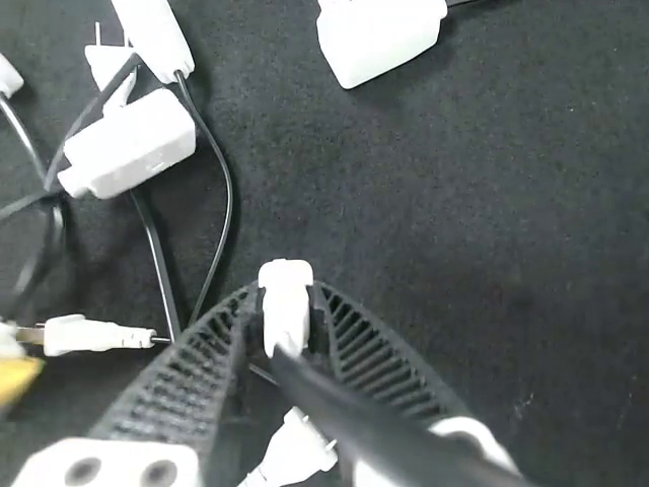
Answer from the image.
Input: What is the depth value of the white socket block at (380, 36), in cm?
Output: Its depth is about 19.3 cm.
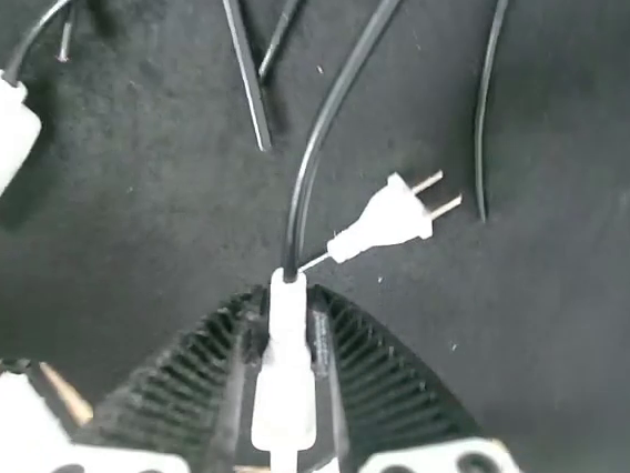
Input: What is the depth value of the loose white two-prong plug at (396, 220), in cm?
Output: Its depth is about 18.2 cm.
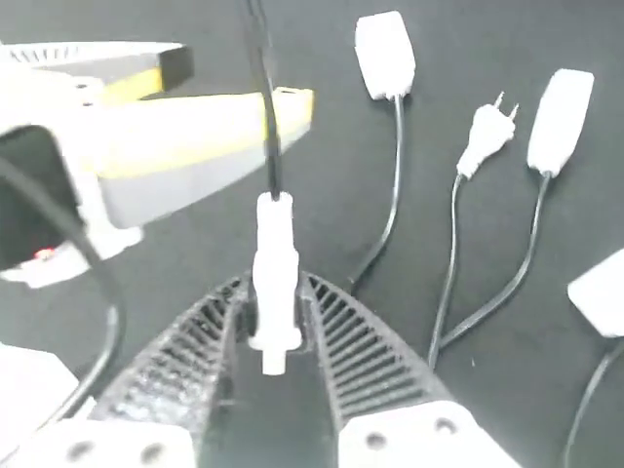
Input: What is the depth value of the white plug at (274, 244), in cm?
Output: Its depth is about 12.8 cm.
